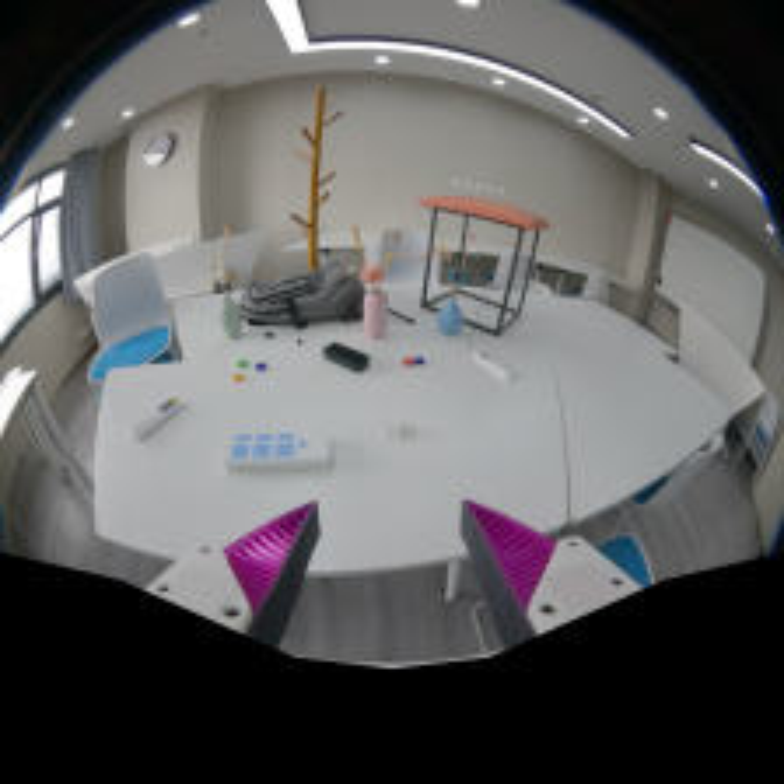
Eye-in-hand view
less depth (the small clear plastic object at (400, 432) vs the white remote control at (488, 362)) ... the small clear plastic object
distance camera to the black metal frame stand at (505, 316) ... 50 in
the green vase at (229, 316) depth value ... 35 in
